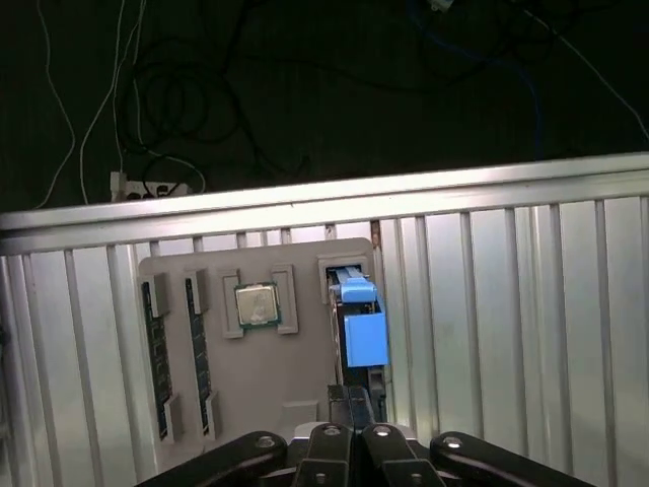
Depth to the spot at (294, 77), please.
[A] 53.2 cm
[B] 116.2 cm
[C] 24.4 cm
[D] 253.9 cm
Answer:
B
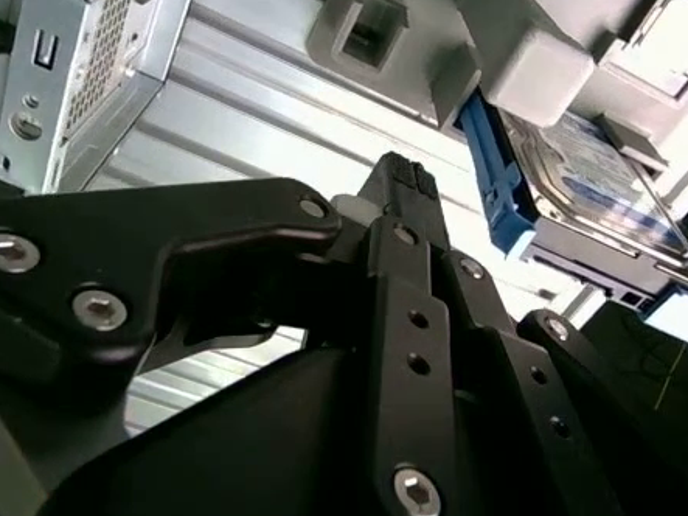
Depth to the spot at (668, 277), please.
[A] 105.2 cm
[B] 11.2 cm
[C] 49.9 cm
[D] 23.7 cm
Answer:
D
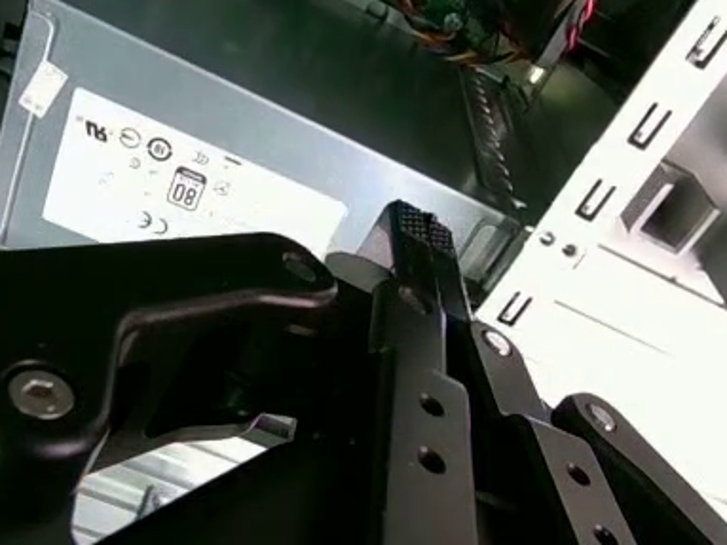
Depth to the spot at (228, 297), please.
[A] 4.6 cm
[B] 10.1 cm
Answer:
B
